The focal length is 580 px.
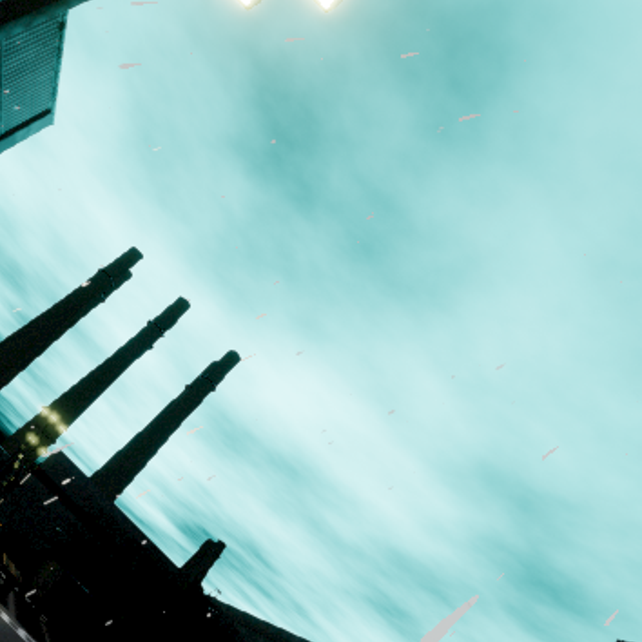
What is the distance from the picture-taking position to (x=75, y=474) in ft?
197

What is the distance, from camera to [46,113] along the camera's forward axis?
22.4 meters

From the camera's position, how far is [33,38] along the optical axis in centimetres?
1807

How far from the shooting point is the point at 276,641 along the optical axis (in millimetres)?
45345

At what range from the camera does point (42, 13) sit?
4.48 meters

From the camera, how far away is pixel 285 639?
44632 millimetres
